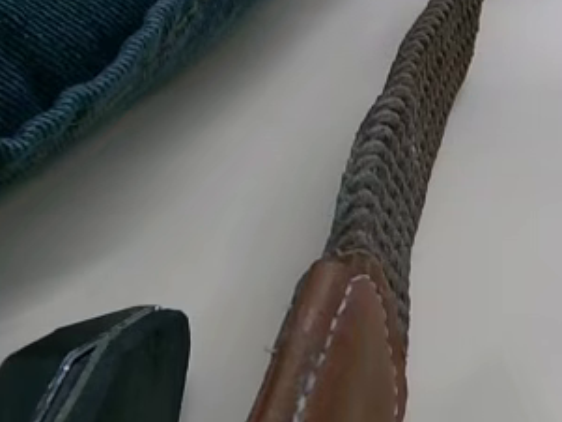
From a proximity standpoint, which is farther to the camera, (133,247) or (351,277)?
(133,247)

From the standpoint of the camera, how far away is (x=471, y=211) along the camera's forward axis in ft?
0.492

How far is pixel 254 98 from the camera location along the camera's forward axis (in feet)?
0.555

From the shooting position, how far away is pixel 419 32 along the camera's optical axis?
156 mm

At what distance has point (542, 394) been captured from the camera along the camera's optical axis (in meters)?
0.111

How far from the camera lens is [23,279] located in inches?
4.52

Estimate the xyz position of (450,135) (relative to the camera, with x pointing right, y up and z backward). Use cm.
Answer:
(4.0, 1.8, -17.2)

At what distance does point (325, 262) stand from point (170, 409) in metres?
0.026

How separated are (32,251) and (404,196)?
0.059 meters

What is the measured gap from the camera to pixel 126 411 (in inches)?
2.99

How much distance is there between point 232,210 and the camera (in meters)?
0.136

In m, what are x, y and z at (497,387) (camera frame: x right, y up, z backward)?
(0.034, -0.028, -0.111)

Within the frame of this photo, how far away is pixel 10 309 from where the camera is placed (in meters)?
0.110

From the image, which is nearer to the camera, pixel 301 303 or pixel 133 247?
pixel 301 303

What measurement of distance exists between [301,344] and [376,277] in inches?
0.76

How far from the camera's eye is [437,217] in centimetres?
14.5

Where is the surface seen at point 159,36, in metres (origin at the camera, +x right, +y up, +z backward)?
(-0.019, 0.027, -0.124)

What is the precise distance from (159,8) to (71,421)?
7.6cm

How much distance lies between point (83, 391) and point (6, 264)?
0.172 ft

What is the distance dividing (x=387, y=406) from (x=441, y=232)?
2.21 inches
